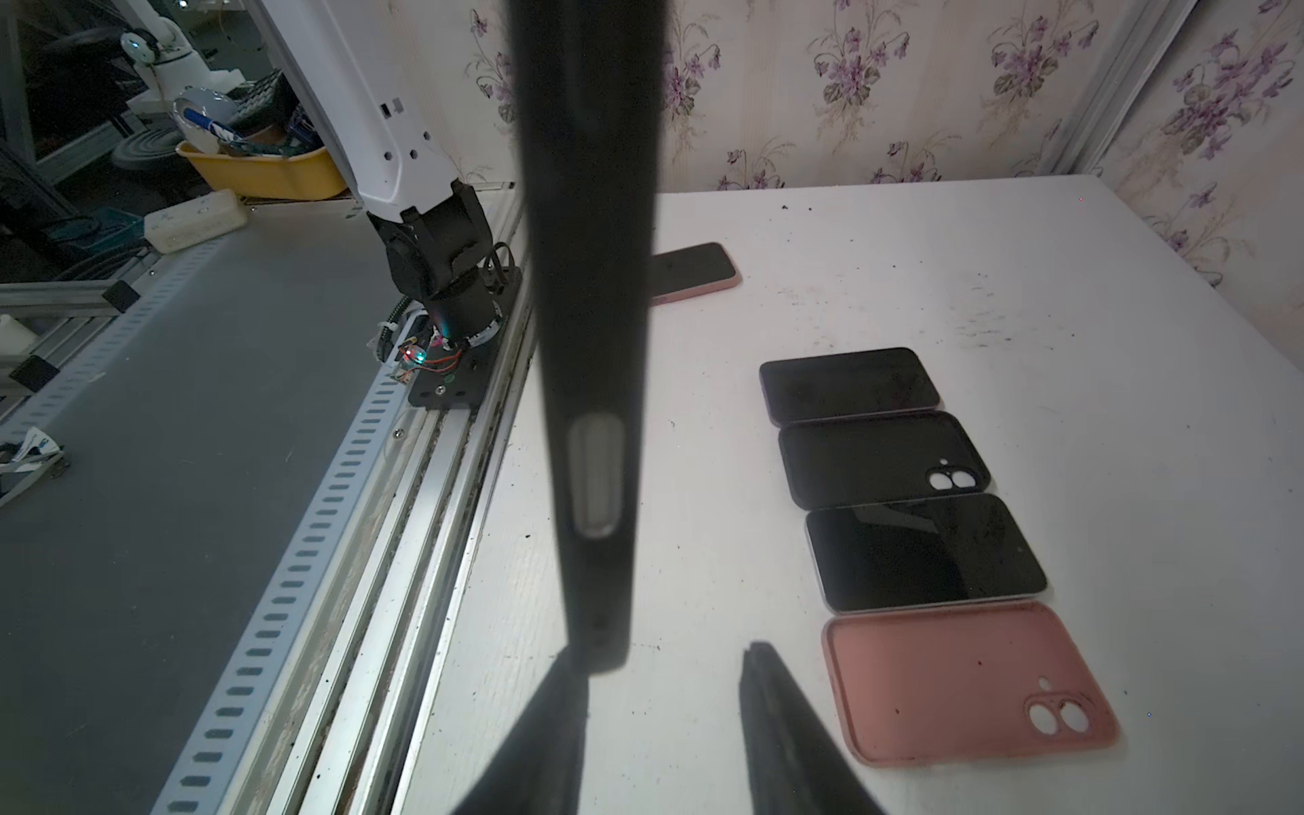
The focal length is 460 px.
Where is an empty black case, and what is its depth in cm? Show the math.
Pixel: (881, 466)
Edge pixels: (784, 469), (976, 450)
Span in the image = √((976 - 784)² + (469 - 450)²) = 193 px
Real span ≈ 15.4 cm
Depth = focal length × real span / span in the image = 460 × 15.4 / 193 = 36.7 cm
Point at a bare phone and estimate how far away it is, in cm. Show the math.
Pixel: (845, 384)
Edge pixels: (764, 396), (928, 376)
Span in the image = √((928 - 764)² + (396 - 376)²) = 165 px
Real span ≈ 14.9 cm
Depth = focal length × real span / span in the image = 460 × 14.9 / 165 = 41.5 cm
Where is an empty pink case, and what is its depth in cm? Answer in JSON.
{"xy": [968, 691], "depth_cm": 27.7}
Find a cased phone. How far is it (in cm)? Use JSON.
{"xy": [696, 272], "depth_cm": 52.1}
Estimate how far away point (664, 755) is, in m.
0.27
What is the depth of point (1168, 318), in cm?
45.2
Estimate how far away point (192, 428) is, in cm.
44.1
